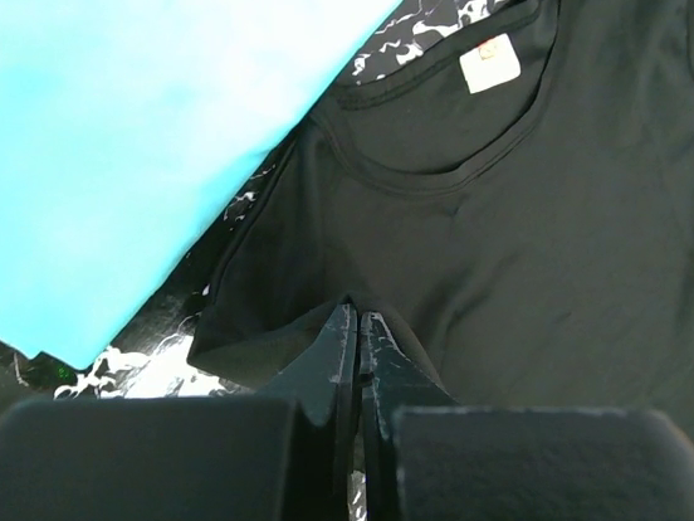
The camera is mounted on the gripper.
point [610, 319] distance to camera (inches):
14
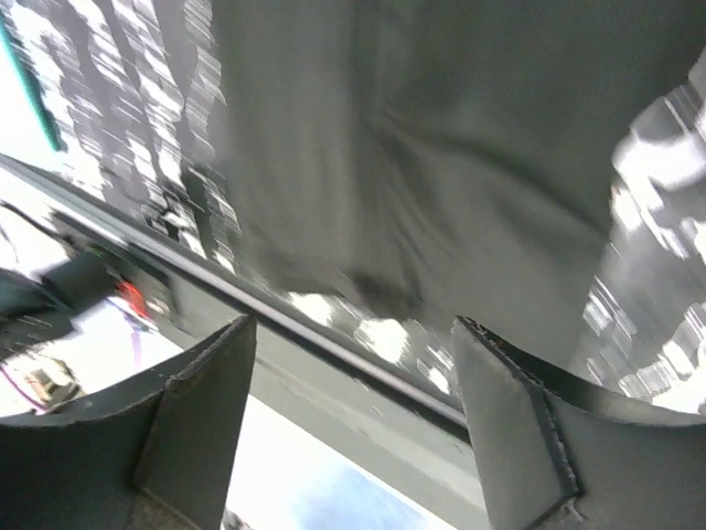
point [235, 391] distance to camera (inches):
5
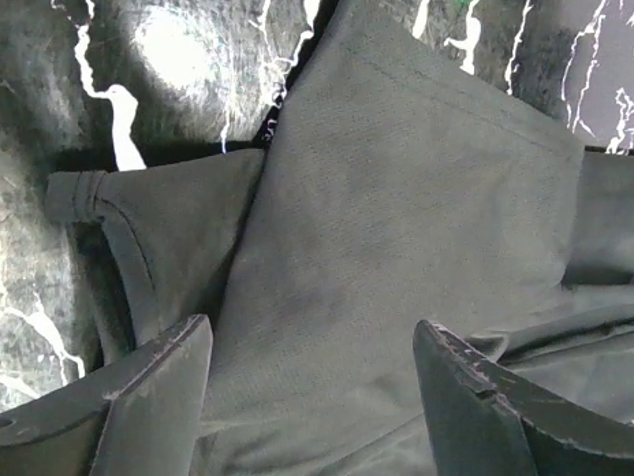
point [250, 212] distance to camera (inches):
7
